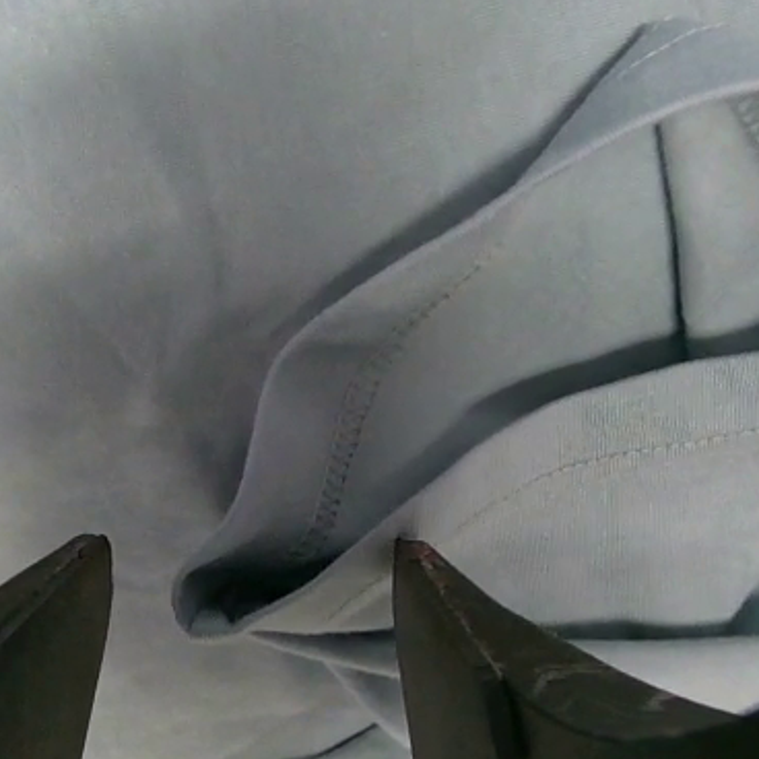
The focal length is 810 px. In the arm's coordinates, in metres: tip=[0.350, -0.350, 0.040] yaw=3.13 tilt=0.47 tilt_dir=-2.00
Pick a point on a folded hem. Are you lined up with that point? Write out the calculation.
Folded hem: at (314, 500)
Where the gripper would land: (248, 556)
Offset right in the picture ≈ 0.014 m
Offset up in the picture ≈ 0.009 m
Picture right, in the arm's axes = (cos(yaw), sin(yaw)) = (cos(3.13), sin(3.13)) = (-1.000, 0.012)
Picture up, in the arm's axes = (-sin(yaw), cos(yaw)) = (-0.012, -1.000)
Move = offset right * picture right + offset up * picture up = 0.014 * (-1.000, 0.012) + 0.009 * (-0.012, -1.000) = (-0.014, -0.009) m
Goal = tip + move = (0.350, -0.350) + (-0.014, -0.009) = (0.336, -0.359) m
Length of the move = sqrt((-0.014)^2 + (-0.009)^2) = 0.017 m
Lined up (within 0.02 m)? 0.017 < 0.02, so yes
